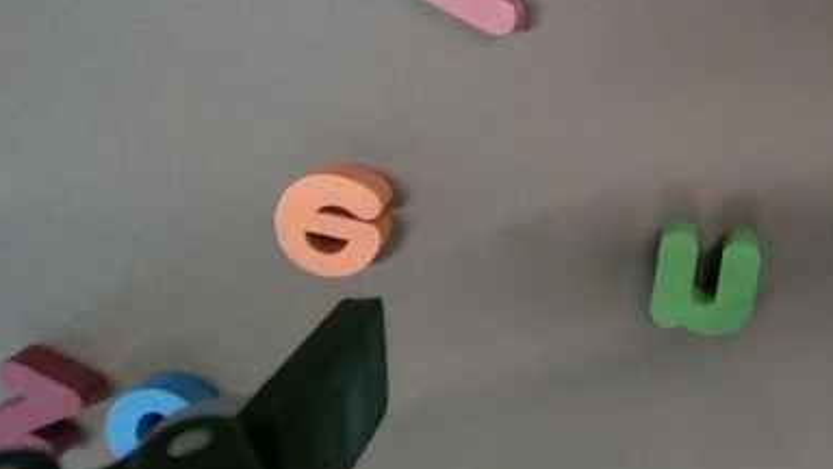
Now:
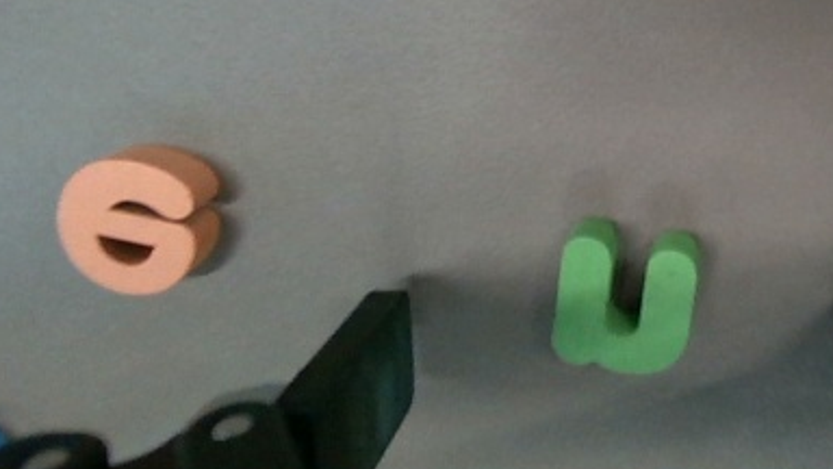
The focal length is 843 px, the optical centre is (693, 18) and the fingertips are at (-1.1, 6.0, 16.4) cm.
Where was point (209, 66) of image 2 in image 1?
[397, 105]
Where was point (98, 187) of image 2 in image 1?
[309, 195]
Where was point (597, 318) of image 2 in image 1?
[685, 292]
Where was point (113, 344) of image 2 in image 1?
[305, 315]
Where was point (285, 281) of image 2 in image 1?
[441, 266]
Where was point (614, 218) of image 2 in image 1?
[697, 216]
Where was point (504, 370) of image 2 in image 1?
[613, 328]
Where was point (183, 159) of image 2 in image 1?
[373, 175]
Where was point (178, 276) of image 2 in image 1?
[366, 262]
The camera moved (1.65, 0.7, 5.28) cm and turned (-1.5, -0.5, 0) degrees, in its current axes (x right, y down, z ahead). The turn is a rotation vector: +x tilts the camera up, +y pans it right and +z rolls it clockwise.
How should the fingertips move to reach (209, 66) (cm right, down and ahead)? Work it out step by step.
Same point in image 1: (397, 105)
Lens distortion: small
Corrected for the turn = (397, 105) rotated by (1.5, 0.5, 0) degrees = (406, 83)
Disparity in x = 406 − 209 = 197 px
Pixels from centre = 406 − 693 = -287 px
Depth = (focal length × move right − pixels from centre × move ahead) / disparity = (843 × 1.65 − (-287) × 5.28) / 197 = (1390.95 − (-1515.36)) / 197 = 2906.31 / 197 = 14.8 cm
Right of the camera = (x − centre x) × depth / focal length = (209 − 693) × 14.8 / 843 = -8.5 cm
Down from the camera = (y − centre y) × depth / focal length = (66 − 18) × 14.8 / 843 = 0.8 cm
From the fingertips = (right, down, depth) − fingertips = (-8.5, 0.8, 14.8) − (-1.1, 6.0, 16.4) = (-7.4, -5.2, -1.6) cm
Would the fingertips close on that exact spot? no
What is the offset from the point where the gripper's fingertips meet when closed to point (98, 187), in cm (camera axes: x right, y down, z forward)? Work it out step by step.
Same point in image 1: (309, 195)
Lens distortion: small
Corrected for the turn = (309, 195) rotated by (1.5, 0.5, 0) degrees = (320, 171)
Disparity in x = 320 − 98 = 222 px
Pixels from centre = 320 − 693 = -373 px
Depth = (focal length × move right − pixels from centre × move ahead) / disparity = (843 × 1.65 − (-373) × 5.28) / 222 = (1390.95 − (-1969.44)) / 222 = 3360.39 / 222 = 15.1 cm
Right of the camera ≈ -10.8 cm
Down from the camera ≈ 3.1 cm
From the fingertips = (right, down, depth) − fingertips = (-10.8, 3.1, 15.1) − (-1.1, 6.0, 16.4) = (-9.7, -2.9, -1.3) cm
Would the fingertips close on that exact spot? no
